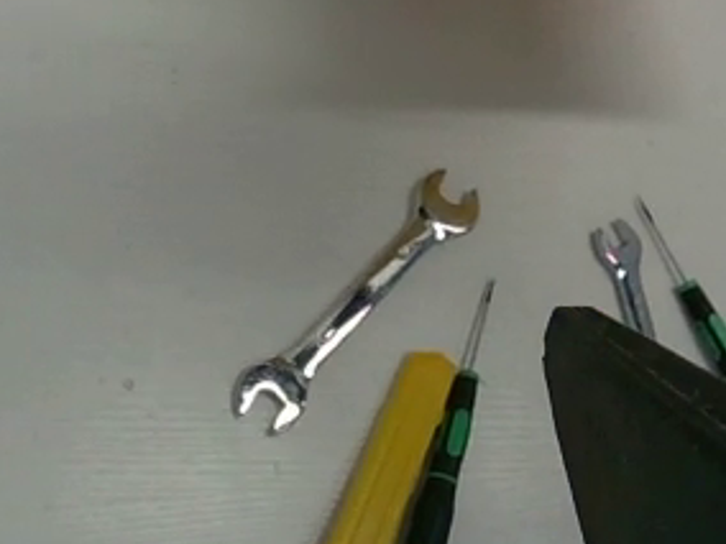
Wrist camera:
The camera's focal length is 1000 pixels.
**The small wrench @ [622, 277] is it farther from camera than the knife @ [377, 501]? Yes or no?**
yes

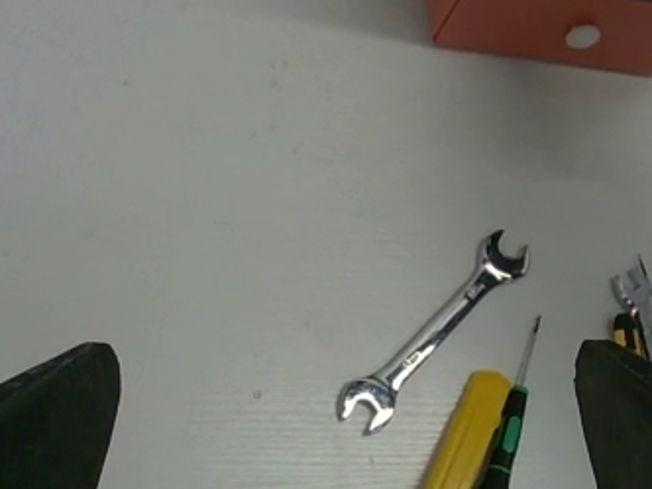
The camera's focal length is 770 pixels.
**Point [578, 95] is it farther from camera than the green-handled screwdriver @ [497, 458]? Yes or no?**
yes

